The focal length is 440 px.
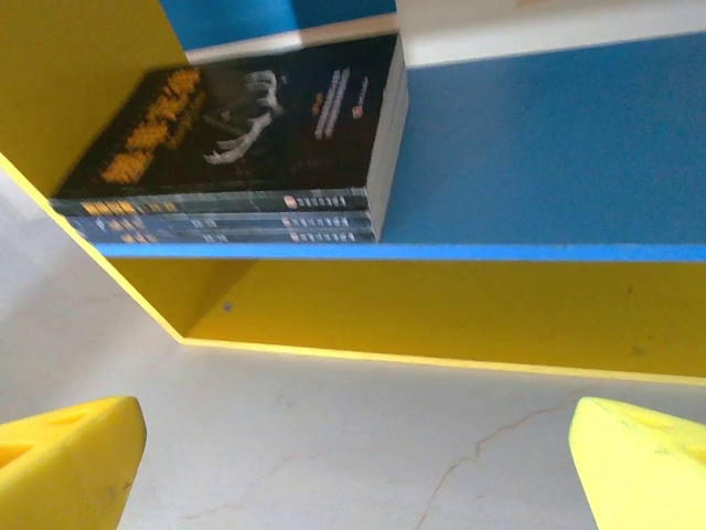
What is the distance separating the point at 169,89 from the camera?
319mm

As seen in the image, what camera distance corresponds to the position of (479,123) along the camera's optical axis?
0.947ft

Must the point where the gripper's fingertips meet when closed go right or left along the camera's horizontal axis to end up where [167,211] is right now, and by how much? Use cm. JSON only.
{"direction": "left", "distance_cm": 11.0}

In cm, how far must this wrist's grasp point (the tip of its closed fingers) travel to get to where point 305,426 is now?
25.7

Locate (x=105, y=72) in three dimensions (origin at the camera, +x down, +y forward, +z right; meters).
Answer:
(-0.140, 0.313, -0.179)

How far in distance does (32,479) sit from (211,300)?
37.1cm

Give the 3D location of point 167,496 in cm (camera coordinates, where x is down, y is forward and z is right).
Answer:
(17.2, 32.1, -13.7)

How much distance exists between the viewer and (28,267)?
548 mm

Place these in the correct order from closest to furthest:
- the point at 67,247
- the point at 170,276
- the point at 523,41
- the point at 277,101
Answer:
1. the point at 277,101
2. the point at 170,276
3. the point at 523,41
4. the point at 67,247

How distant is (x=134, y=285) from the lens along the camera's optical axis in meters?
0.34

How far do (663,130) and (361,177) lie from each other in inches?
6.99

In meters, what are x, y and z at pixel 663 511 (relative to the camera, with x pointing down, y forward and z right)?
(0.039, 0.068, 0.049)

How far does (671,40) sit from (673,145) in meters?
0.12

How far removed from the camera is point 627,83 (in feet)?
0.92

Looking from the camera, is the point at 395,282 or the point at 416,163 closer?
the point at 416,163

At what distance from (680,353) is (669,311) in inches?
1.36

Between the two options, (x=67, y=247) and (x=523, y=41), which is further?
(x=67, y=247)

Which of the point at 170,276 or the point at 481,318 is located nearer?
the point at 481,318

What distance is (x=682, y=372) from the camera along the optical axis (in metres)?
0.29

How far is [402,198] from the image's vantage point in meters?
0.26

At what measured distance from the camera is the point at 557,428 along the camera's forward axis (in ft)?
0.95

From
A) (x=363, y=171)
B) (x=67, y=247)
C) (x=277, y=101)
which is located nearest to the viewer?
(x=363, y=171)

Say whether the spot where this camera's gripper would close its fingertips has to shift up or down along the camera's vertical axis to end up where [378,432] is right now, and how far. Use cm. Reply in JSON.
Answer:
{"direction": "down", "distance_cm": 8.9}

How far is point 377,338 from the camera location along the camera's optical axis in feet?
1.17

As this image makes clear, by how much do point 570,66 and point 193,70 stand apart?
277mm

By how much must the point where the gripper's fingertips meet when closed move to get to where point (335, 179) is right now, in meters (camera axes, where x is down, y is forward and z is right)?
(-0.077, 0.124, -0.009)

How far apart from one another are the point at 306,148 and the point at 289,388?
0.20 meters
